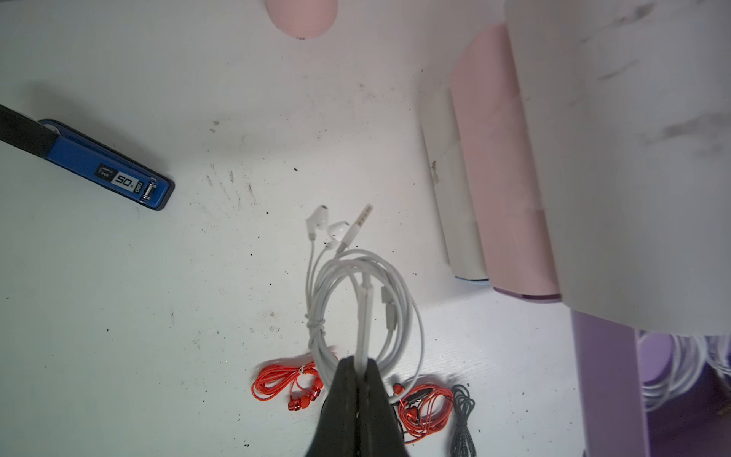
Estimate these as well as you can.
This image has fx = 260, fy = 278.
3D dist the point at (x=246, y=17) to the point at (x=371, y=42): 6 inches.
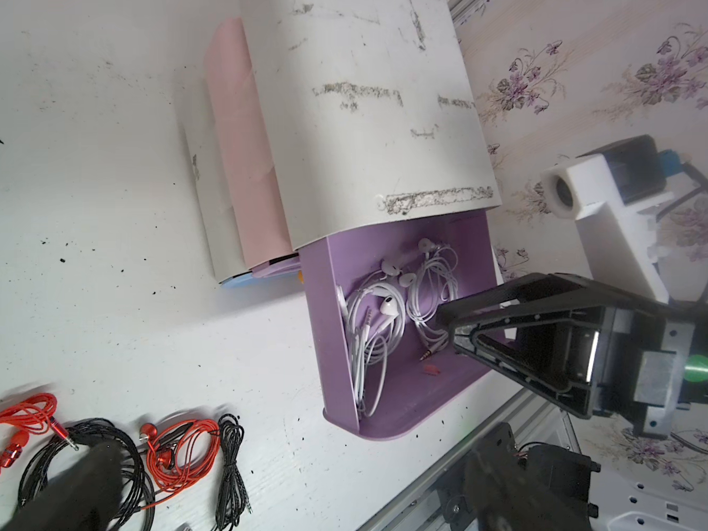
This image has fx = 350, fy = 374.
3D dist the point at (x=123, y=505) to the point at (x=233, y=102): 13 inches.
